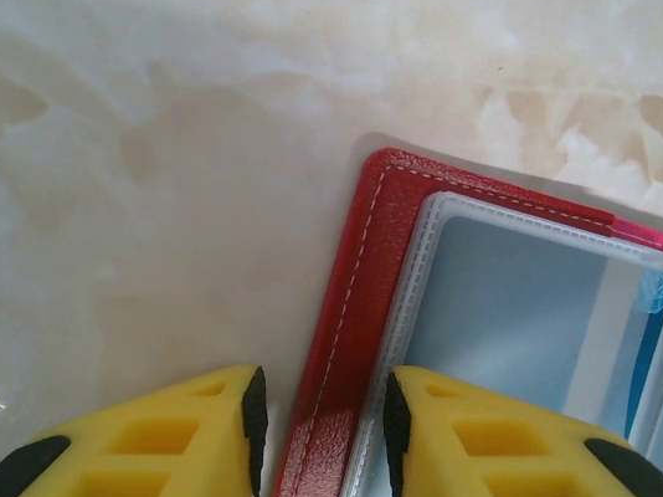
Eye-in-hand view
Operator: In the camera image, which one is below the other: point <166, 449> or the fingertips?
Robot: point <166, 449>
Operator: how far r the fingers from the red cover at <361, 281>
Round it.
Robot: 0.02 m
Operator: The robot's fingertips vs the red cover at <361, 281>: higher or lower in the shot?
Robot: lower
